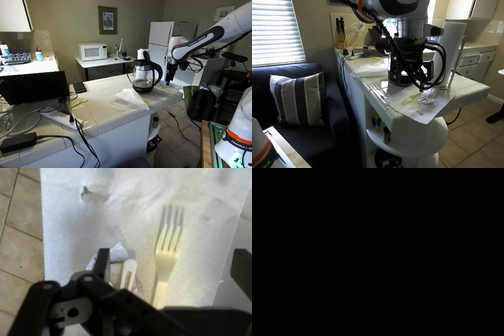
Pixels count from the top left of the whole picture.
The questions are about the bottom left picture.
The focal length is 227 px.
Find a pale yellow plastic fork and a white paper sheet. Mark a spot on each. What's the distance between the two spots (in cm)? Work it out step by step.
Pale yellow plastic fork: at (165, 263), depth: about 23.1 cm
White paper sheet: at (64, 222), depth: about 21.2 cm
Difference in the image plane: about 10.7 cm
Depth difference = 23.1 - 21.2 = 1.9 cm
Total distance = sqrt(difference in the image plane^2 + depth difference^2) = sqrt(10.7^2 + 1.9^2) = 10.9 cm
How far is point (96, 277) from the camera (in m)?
0.117
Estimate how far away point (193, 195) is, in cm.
20.3
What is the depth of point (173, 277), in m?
0.236
